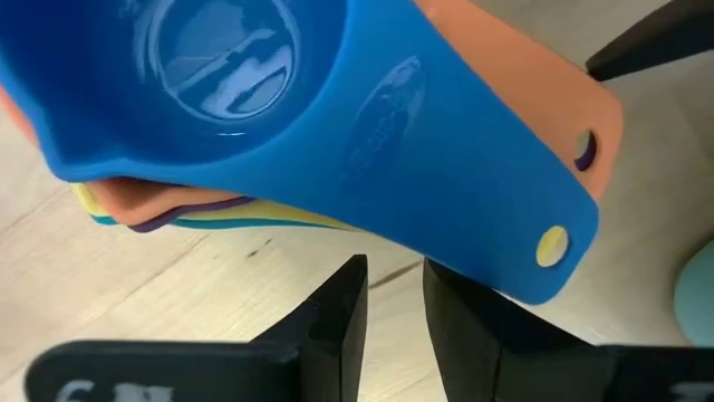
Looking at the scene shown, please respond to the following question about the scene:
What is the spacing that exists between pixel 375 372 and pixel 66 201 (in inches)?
5.26

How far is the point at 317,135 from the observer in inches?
2.24

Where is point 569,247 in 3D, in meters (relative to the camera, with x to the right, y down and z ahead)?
(0.048, 0.010, 0.083)

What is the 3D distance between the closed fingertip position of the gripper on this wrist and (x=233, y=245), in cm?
6.3

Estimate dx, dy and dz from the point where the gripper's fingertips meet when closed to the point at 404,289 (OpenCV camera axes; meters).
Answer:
(0.007, 0.013, 0.029)

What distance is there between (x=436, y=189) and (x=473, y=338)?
3.0cm

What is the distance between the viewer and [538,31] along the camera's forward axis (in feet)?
0.41

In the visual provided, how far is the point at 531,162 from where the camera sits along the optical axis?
0.231 feet

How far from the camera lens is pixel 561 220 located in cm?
7.8

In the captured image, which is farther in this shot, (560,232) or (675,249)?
(675,249)

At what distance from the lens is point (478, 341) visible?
0.219 feet

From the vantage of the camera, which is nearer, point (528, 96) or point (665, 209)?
point (528, 96)

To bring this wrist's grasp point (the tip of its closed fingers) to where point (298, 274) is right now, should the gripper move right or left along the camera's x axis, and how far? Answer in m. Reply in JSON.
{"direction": "left", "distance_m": 0.034}

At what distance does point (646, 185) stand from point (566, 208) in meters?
0.09

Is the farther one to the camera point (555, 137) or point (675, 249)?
point (675, 249)

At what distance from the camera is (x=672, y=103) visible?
0.427 ft

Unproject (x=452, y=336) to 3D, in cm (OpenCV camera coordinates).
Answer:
(2.0, 2.9, 8.0)

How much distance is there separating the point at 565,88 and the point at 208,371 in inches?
3.06

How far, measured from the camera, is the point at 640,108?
5.13 inches

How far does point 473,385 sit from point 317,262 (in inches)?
3.09

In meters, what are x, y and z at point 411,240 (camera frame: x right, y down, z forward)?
(0.010, 0.007, 0.068)

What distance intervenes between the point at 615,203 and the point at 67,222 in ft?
0.67

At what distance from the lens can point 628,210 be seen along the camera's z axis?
135mm

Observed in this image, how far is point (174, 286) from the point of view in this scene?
137mm

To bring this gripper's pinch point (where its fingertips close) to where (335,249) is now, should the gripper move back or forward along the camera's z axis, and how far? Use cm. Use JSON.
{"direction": "forward", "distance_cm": 2.6}
